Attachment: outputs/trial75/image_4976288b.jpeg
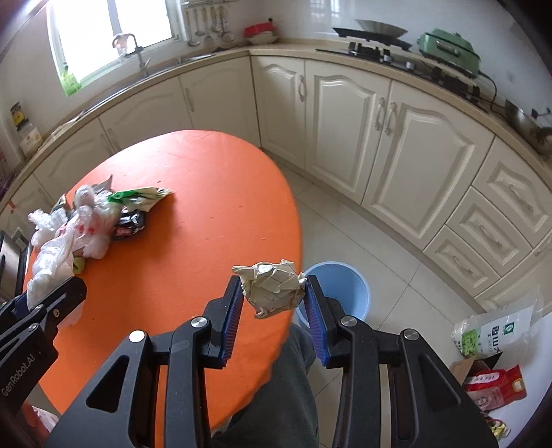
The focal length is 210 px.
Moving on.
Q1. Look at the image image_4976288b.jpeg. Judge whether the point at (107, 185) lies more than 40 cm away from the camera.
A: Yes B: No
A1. B

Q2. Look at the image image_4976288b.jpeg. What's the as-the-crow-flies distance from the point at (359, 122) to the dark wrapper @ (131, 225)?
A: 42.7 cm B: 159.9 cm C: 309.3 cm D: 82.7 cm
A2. D

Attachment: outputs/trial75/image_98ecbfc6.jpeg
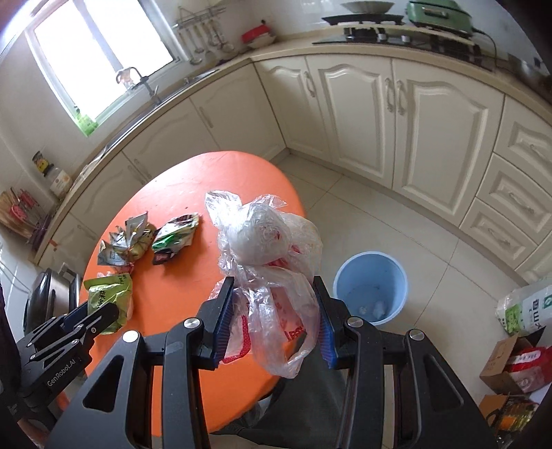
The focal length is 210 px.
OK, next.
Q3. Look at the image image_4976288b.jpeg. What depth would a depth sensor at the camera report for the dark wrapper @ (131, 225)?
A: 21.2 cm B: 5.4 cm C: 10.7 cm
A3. A

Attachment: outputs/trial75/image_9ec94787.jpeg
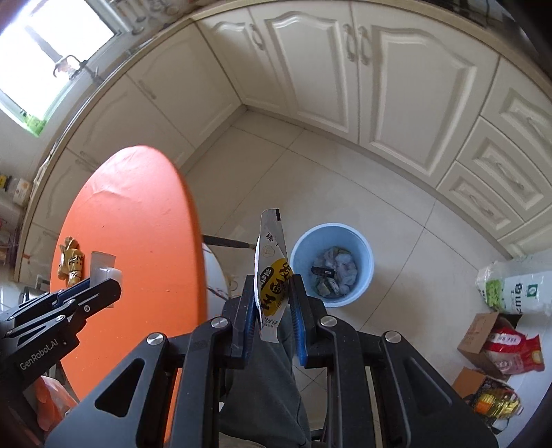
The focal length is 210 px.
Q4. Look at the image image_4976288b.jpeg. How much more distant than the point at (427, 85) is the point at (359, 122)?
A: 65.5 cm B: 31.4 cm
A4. B

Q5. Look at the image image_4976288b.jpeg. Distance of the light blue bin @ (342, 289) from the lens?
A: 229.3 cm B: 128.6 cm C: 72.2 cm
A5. C

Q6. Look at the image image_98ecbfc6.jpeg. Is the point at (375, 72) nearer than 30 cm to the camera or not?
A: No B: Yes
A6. A

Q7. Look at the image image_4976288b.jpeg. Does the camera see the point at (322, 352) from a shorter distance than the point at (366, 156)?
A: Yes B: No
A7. A

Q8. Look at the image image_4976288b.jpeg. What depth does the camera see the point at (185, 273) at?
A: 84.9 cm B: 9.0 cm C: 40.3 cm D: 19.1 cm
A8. D

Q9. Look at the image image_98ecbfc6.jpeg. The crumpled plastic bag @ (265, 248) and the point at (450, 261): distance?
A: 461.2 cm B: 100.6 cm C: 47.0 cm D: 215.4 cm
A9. B

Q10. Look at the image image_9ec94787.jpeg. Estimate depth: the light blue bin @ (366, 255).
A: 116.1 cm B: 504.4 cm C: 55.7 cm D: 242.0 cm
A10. C

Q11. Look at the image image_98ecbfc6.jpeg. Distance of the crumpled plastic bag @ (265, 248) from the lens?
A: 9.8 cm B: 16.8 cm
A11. A

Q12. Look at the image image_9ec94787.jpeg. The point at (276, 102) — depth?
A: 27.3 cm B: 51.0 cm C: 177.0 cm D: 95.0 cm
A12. D

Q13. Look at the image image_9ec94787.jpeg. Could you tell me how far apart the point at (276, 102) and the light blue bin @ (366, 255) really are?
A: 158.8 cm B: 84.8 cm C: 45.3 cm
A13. B

